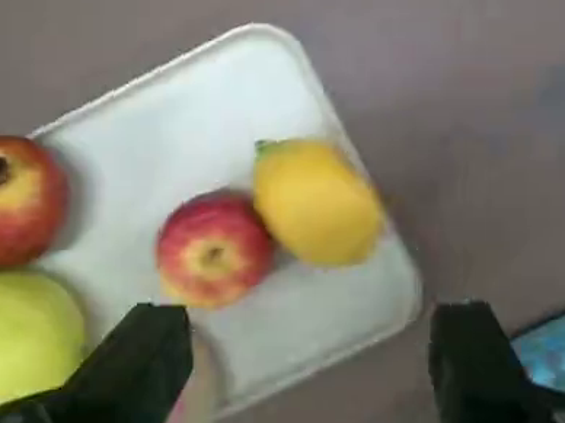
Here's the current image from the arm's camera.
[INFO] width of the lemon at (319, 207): 7 cm
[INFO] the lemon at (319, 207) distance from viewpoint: 31 cm
